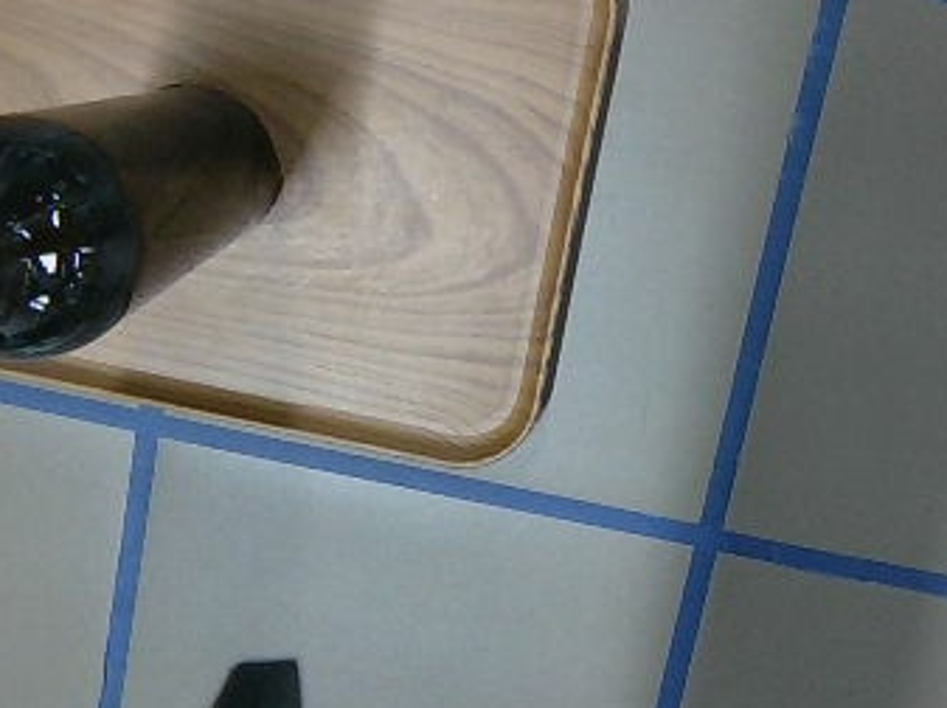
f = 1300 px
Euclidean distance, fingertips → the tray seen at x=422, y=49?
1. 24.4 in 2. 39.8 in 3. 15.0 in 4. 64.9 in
3.
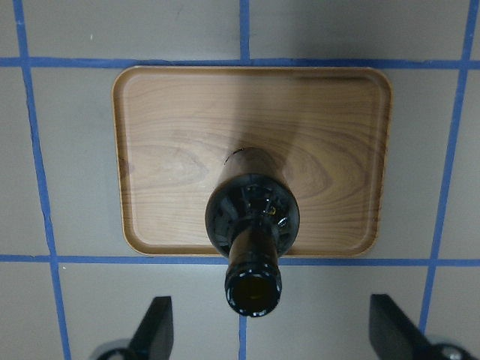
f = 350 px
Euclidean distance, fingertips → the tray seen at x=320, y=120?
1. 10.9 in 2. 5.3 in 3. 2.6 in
1.
